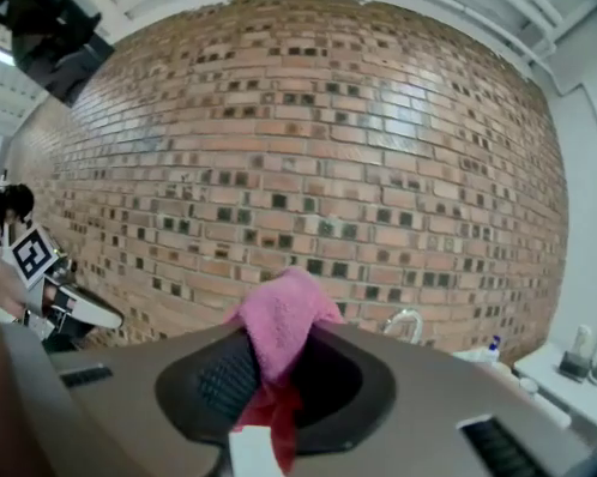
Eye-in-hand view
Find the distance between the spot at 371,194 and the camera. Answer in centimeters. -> Estimated at 53.5 cm.
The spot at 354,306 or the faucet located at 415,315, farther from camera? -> The spot at 354,306 is the more distant one.
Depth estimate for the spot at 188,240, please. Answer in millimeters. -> Roughly 558 mm.
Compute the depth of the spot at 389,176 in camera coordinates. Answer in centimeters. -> Depth: 53.0 cm.
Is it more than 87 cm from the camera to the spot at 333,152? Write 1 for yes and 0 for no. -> 0
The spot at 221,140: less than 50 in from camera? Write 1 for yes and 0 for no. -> 1
